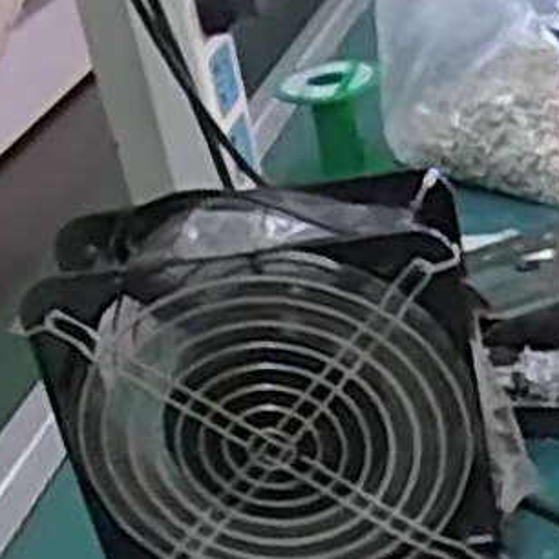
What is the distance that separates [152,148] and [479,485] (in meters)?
0.304

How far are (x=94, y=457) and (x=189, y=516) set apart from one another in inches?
1.61

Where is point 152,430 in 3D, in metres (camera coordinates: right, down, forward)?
(-0.045, 0.053, 0.447)

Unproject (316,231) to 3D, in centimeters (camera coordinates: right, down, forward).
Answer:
(1.2, -1.6, 40.8)

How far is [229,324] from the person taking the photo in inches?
16.49

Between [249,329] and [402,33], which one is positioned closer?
[249,329]

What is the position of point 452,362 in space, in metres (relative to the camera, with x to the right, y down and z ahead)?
(0.059, 0.028, 0.422)

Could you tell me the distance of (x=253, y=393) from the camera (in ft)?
1.416

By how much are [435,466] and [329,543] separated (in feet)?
0.170

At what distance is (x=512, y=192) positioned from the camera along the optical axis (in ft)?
2.374

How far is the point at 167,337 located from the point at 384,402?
0.077 meters

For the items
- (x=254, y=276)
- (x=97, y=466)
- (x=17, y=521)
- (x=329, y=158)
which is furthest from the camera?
(x=329, y=158)

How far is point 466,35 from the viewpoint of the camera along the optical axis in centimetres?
75.7

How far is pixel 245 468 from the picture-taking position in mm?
447

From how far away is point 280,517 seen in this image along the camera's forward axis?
0.456 metres

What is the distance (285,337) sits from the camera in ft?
1.377

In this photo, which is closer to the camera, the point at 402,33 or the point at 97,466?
the point at 97,466

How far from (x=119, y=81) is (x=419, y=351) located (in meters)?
0.309

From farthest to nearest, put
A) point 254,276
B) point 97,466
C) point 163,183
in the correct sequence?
point 163,183 → point 97,466 → point 254,276

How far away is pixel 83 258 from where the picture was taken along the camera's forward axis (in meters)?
0.470

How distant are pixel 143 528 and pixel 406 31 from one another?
15.99 inches

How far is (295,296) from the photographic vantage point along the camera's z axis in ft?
1.349

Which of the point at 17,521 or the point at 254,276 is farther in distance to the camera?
the point at 17,521
